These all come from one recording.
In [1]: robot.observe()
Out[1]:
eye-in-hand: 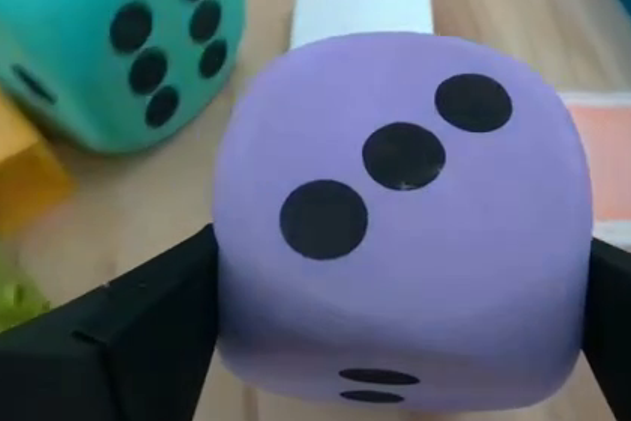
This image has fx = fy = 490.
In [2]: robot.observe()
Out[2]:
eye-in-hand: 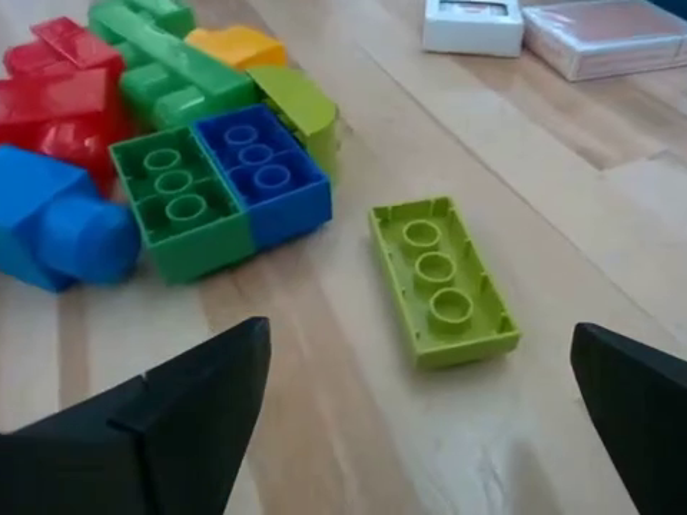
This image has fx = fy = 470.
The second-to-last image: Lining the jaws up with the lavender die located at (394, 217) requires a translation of 3 millimetres to the left and 17 millimetres up.
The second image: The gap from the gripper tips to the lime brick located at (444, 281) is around 46 millimetres.
